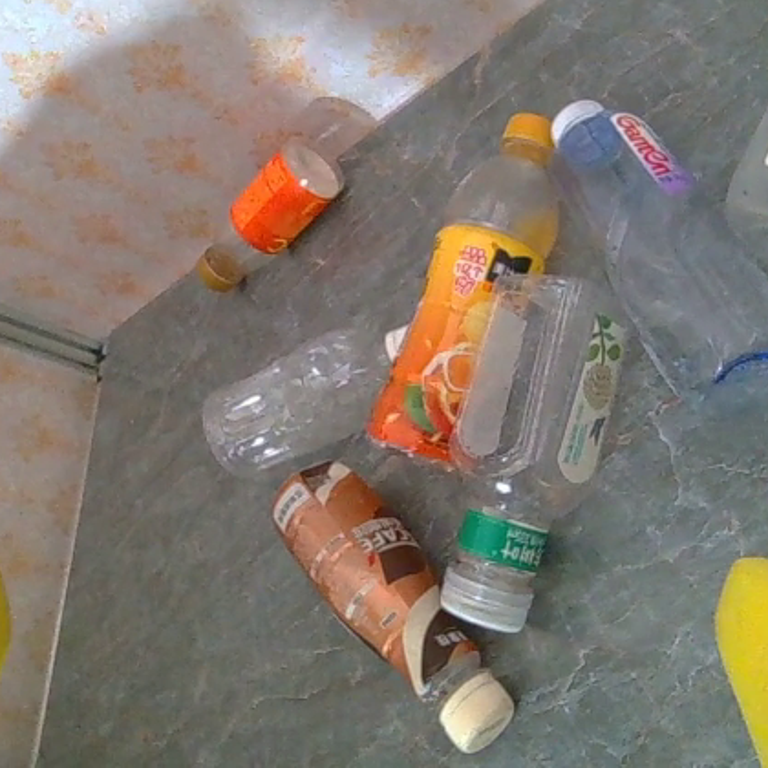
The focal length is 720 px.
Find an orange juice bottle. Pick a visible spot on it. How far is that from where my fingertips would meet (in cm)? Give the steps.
Where the fingertips would meet: at (363, 592), depth ≈ 9.3 cm
Orange juice bottle: at (496, 233), depth ≈ 37.7 cm
Forward = object depth - fingertip depth = 37.7 - 9.3 = 28.4 cm
Right of the fingertips ≈ 7.1 cm
Down from the fingertips ≈ -8.3 cm
Total distance = √(forward² + right² + down²) = √(28.4² + 7.1² + (-8.3)²) = 30.4 cm
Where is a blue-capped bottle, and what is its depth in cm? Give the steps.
Pixel: (715, 328)
Edge pixels: (614, 286), (720, 215)
Span in the image = √((720 - 614)² + (286 - 215)²) = 128 px
True span ≈ 5.3 cm
Depth = focal length × true span / span in the image = 720 × 5.3 / 128 = 29.8 cm
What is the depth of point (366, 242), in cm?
54.9
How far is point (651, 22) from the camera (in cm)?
42.4
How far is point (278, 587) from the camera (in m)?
0.478
